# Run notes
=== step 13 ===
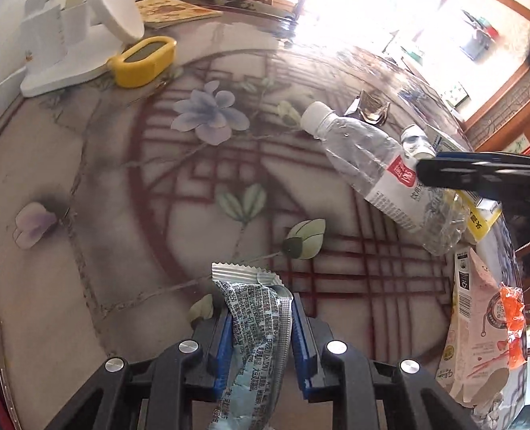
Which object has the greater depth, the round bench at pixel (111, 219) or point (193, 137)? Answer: point (193, 137)
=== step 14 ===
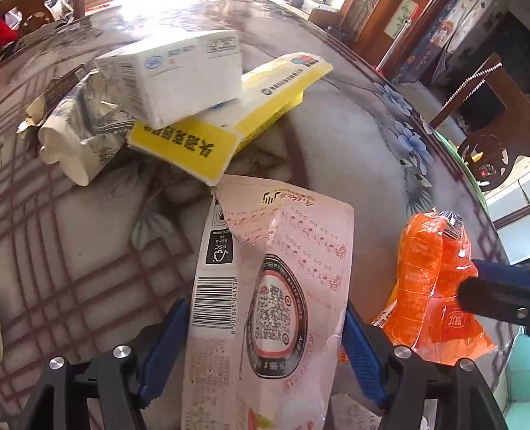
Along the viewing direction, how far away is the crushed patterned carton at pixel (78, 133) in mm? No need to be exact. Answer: 100
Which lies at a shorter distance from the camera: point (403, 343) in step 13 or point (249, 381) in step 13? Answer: point (249, 381) in step 13
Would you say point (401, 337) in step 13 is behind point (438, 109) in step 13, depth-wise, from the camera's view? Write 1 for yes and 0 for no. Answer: 0
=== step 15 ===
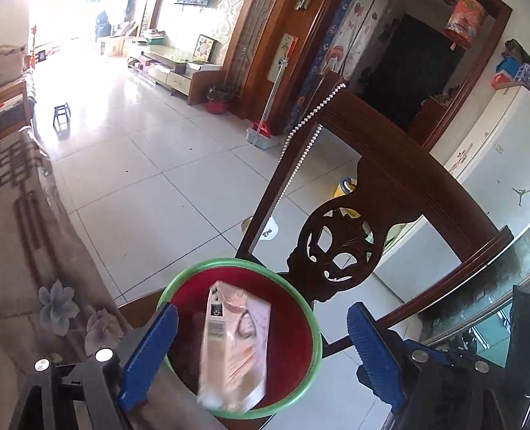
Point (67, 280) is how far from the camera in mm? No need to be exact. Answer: 203
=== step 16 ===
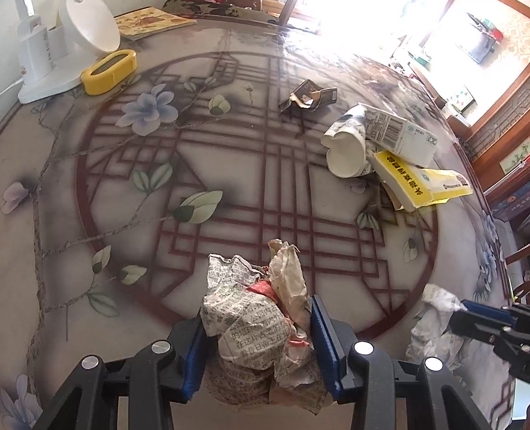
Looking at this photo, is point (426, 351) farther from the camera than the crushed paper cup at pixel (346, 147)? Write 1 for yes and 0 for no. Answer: 0
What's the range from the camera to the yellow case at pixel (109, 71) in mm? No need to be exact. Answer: 218
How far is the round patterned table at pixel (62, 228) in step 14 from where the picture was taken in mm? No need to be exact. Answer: 118
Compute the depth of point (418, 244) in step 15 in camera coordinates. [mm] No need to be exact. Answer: 1157
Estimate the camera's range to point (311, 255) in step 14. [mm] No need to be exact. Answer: 103
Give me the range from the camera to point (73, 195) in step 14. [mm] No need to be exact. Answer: 129
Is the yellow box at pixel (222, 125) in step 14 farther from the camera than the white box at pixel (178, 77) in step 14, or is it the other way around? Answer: yellow box
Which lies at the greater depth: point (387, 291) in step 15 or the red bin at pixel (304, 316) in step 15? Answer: point (387, 291) in step 15
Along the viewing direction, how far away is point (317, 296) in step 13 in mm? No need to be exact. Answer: 153
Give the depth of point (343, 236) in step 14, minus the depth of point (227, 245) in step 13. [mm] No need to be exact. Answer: -35
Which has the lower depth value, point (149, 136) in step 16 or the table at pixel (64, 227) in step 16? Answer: table at pixel (64, 227) in step 16
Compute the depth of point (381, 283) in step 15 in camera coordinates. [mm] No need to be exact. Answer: 1392
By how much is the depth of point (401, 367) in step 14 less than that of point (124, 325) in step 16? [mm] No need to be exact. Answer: 73
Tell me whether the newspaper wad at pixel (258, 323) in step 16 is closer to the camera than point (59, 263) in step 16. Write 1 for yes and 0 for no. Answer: 1
